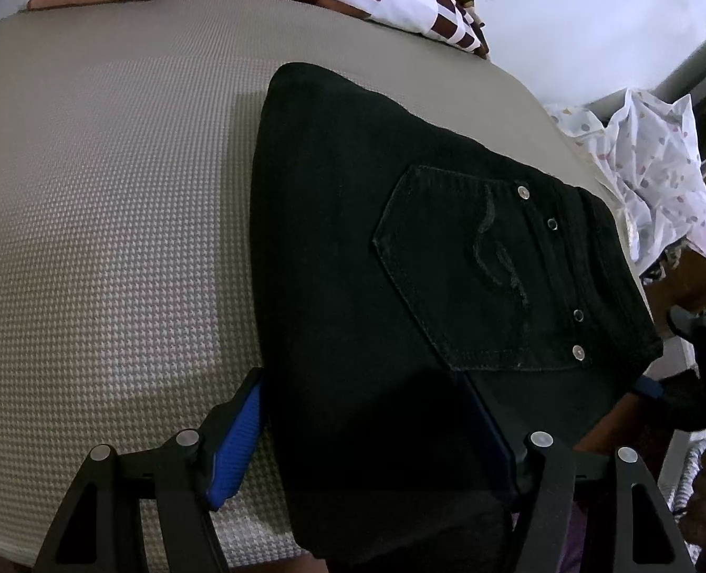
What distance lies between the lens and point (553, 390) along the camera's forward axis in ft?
0.47

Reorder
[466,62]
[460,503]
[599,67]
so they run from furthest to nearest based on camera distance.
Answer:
[599,67]
[466,62]
[460,503]

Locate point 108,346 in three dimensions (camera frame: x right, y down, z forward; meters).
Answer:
(-0.101, 0.025, 0.103)

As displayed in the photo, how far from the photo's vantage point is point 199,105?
0.551ft

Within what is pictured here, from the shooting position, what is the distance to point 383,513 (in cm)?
9.0

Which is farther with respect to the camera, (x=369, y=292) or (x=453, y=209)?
(x=453, y=209)

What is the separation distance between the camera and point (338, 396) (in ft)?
0.35

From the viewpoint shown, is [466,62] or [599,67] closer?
[466,62]

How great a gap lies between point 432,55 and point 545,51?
1.636 ft

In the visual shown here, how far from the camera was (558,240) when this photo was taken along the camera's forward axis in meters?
0.19

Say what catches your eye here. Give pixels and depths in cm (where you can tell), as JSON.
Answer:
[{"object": "beige textured bed", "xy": [100, 222], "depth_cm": 11.8}, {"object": "dotted white cloth", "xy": [651, 169]}]

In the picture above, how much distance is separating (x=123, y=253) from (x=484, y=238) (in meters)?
0.18

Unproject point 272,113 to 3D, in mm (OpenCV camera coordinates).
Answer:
(-44, -94, 153)

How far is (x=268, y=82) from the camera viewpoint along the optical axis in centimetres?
20.0

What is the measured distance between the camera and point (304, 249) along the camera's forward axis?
0.406ft

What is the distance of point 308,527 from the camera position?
9.1 centimetres

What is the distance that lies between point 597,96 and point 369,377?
45.59 inches

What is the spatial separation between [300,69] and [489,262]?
163 mm
